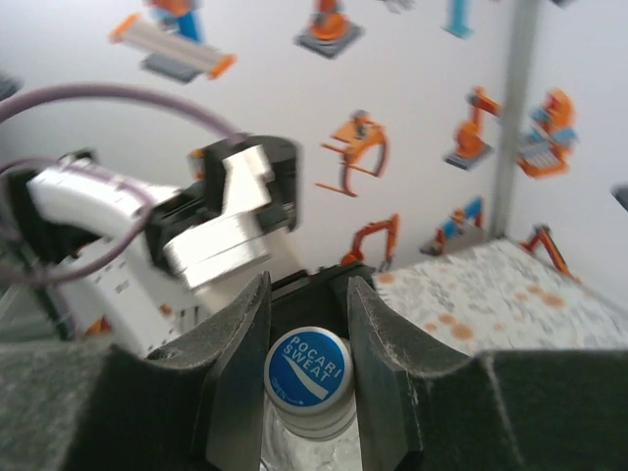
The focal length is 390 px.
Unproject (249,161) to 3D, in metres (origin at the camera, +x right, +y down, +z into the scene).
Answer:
(-0.032, -0.035, 0.186)

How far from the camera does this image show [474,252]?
3.011 ft

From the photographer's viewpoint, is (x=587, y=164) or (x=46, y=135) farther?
(x=587, y=164)

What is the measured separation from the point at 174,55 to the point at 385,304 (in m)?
0.667

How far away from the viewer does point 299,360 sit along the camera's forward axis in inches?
4.63

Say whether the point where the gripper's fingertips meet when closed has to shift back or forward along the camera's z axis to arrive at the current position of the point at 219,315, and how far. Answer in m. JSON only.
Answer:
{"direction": "back", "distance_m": 0.049}

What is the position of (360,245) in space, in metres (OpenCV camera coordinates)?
(0.107, 0.028, 0.925)

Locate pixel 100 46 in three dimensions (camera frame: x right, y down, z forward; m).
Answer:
(-0.340, -0.296, 0.604)

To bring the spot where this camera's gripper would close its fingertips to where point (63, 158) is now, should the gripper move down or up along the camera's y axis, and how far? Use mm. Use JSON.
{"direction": "up", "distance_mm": 104}

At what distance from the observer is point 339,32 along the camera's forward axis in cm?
69.2

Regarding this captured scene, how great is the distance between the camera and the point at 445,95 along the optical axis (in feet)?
2.639

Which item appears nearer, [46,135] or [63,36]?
[63,36]

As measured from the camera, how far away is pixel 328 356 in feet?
0.385

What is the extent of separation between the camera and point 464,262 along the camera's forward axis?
888mm

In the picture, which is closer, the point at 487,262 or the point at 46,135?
the point at 46,135

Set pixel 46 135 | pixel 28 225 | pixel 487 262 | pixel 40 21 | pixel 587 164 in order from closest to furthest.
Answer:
1. pixel 28 225
2. pixel 40 21
3. pixel 46 135
4. pixel 587 164
5. pixel 487 262

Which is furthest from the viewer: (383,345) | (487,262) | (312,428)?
(487,262)

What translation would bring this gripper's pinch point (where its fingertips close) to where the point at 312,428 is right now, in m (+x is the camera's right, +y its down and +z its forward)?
(0.001, 0.037, -0.038)

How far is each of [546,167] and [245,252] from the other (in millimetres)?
852

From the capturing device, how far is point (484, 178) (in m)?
0.934

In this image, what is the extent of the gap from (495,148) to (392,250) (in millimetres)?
340

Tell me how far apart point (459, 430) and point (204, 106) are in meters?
0.721

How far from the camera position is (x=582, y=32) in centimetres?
67.8

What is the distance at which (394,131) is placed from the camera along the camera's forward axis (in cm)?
81.1

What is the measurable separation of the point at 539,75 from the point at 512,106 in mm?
77

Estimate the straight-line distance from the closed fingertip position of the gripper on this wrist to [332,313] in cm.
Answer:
8.0

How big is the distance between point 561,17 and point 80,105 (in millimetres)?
869
